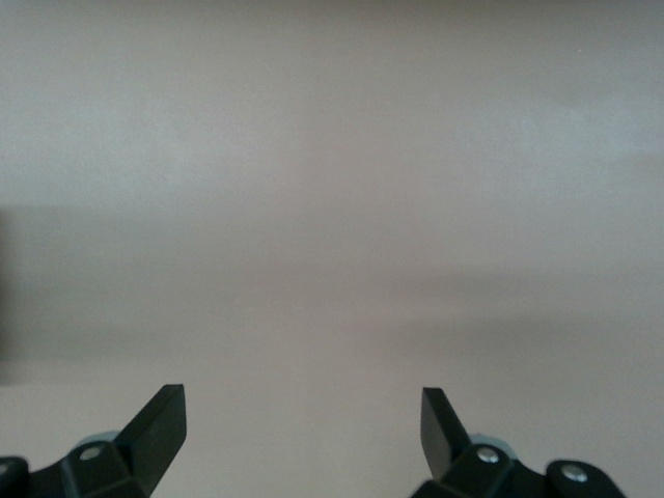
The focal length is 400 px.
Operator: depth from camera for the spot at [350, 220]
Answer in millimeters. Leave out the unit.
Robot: 548
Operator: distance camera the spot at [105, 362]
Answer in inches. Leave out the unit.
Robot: 22.0
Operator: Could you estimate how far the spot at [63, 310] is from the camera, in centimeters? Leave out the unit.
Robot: 54.8
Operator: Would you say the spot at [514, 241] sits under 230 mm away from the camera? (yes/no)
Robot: No.
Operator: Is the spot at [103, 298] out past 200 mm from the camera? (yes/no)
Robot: Yes.
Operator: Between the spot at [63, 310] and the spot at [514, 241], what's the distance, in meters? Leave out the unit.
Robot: 0.631
